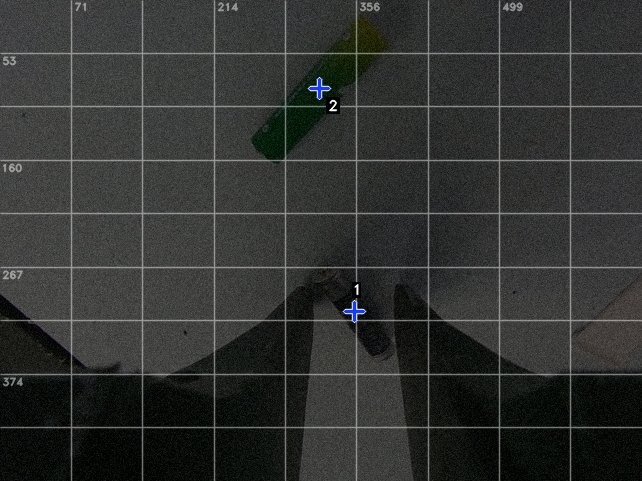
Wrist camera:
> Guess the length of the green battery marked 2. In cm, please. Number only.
4
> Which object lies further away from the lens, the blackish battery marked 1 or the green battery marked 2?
blackish battery
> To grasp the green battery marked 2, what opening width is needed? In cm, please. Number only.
1
